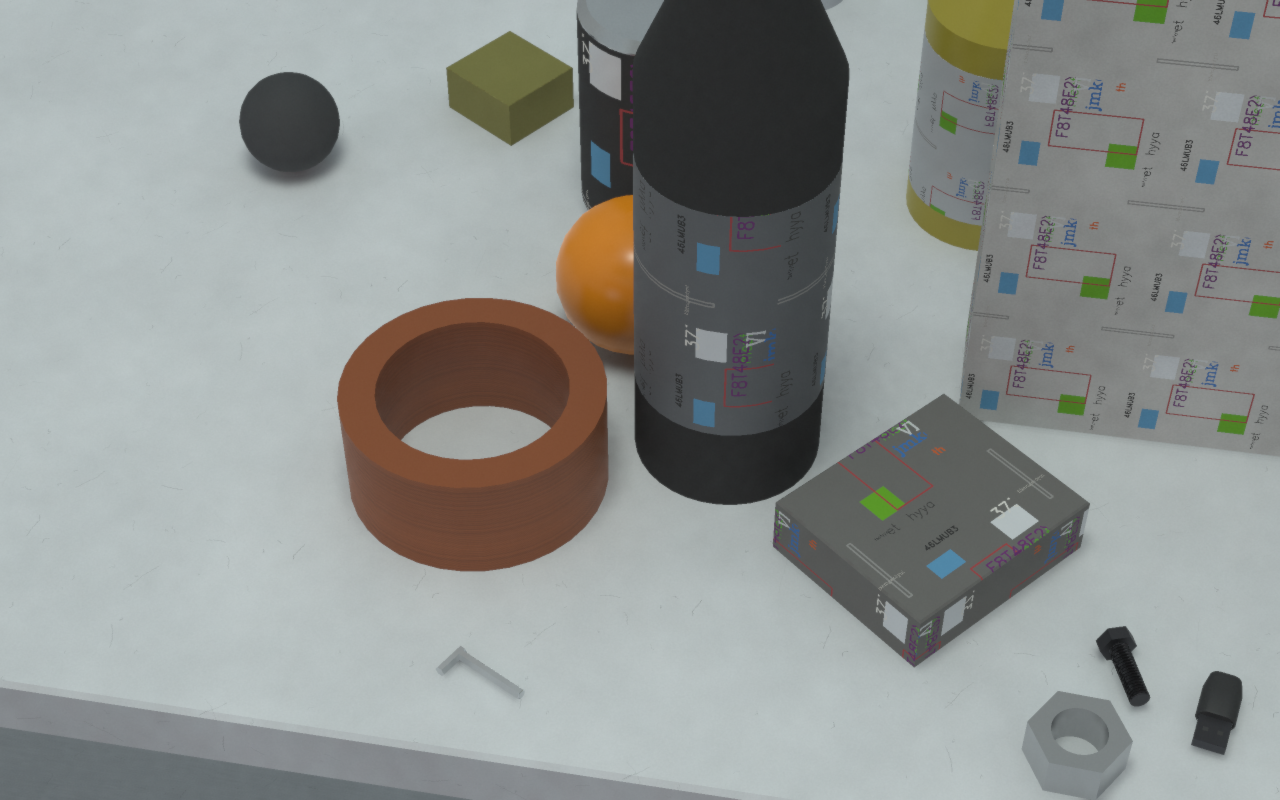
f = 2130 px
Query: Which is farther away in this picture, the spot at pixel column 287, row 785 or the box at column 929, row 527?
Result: The spot at pixel column 287, row 785
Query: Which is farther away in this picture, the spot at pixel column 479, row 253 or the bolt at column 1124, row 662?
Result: The spot at pixel column 479, row 253
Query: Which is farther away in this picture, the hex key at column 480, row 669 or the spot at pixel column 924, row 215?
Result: The spot at pixel column 924, row 215
